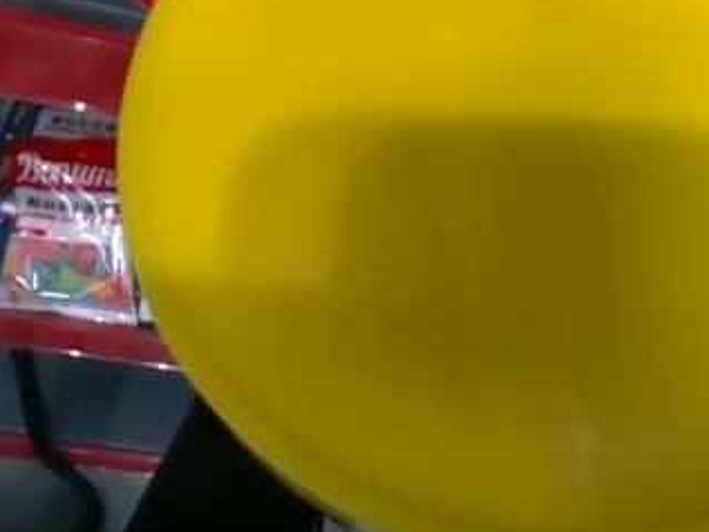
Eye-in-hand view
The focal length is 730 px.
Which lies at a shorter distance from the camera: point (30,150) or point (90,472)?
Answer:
point (30,150)
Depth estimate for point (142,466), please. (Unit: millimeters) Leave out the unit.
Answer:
1052
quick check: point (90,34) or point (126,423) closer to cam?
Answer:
point (90,34)
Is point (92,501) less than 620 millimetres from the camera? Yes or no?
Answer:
no
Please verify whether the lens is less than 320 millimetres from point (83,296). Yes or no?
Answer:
no
